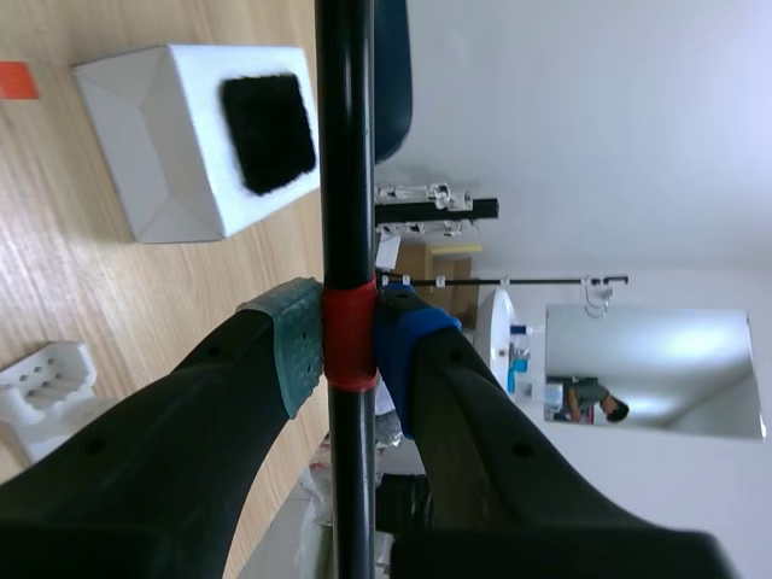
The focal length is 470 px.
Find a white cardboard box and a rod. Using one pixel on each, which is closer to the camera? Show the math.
White cardboard box: pixel (151, 99), depth ≈ 27.2 cm
Rod: pixel (344, 21), depth ≈ 9.4 cm
Compare the depths: 9.4 < 27.2
Closer to the camera: rod
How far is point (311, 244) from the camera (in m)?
0.552
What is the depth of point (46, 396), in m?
0.251
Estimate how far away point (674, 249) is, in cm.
215.1
